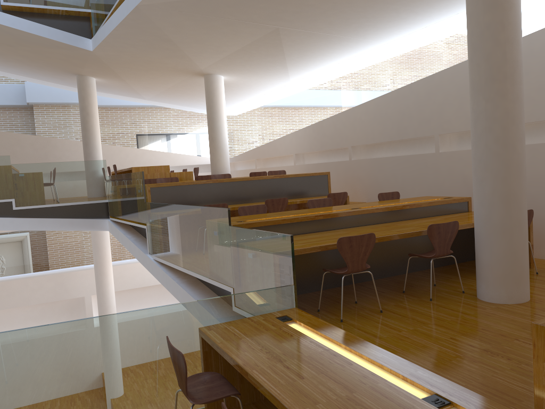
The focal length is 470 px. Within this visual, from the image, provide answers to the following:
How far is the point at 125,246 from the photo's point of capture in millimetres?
8007

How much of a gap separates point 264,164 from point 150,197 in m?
6.30

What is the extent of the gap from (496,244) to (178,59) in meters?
7.01

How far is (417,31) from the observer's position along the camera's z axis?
23.5 feet

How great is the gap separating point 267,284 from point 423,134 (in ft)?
14.5

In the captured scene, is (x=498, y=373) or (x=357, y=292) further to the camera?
(x=357, y=292)

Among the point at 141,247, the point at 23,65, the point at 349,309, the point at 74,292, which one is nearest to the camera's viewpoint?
the point at 349,309

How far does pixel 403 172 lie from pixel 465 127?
1.40 metres

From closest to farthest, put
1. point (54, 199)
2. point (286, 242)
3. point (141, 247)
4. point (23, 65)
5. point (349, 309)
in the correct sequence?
point (286, 242), point (349, 309), point (141, 247), point (54, 199), point (23, 65)

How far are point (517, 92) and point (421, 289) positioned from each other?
2000 millimetres

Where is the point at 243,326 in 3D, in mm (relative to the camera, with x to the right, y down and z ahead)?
(-195, 822, 3177)

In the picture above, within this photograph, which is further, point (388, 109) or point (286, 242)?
point (388, 109)

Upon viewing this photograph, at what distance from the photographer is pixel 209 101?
10.3 metres

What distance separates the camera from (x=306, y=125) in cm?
1055

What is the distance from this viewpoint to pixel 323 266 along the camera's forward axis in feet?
16.1

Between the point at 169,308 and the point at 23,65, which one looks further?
the point at 23,65

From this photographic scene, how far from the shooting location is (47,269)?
12942mm

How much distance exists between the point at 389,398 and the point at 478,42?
10.4 feet

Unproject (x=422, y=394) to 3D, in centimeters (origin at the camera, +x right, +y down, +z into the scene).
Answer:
(68, 86, 213)

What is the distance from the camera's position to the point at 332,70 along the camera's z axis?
372 inches

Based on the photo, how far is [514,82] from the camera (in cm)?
390

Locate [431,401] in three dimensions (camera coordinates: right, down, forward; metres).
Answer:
(0.69, 0.85, 2.03)

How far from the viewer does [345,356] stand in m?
2.62
